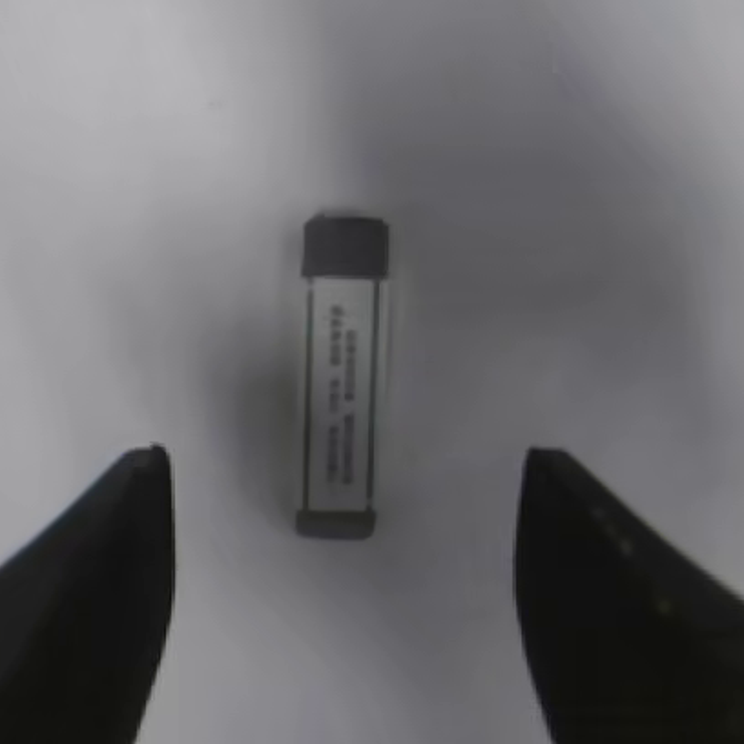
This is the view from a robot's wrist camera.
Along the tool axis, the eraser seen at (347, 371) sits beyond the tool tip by 4.7 cm.
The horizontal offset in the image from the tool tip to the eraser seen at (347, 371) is 0.1 cm to the right.
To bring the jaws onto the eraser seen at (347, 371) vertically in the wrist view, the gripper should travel 0.1 cm up.
